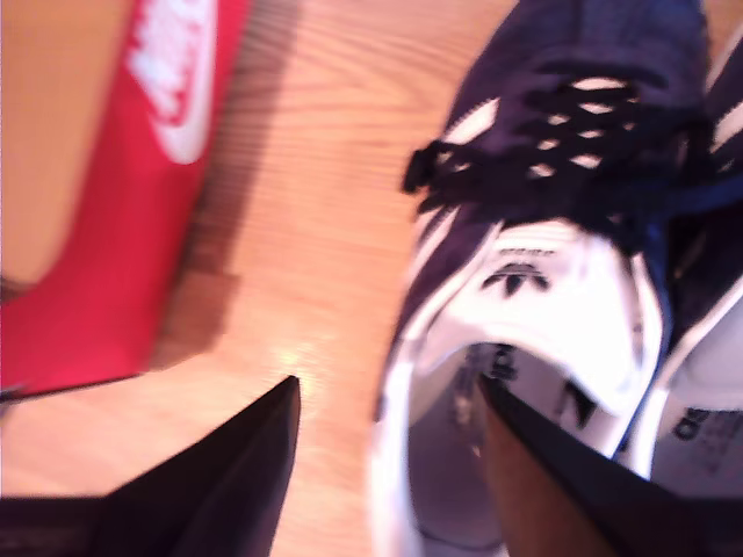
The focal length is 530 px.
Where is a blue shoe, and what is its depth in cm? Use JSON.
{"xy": [538, 293], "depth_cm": 14.4}
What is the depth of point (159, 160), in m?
0.234
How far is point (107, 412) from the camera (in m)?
0.275
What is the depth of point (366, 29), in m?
0.269
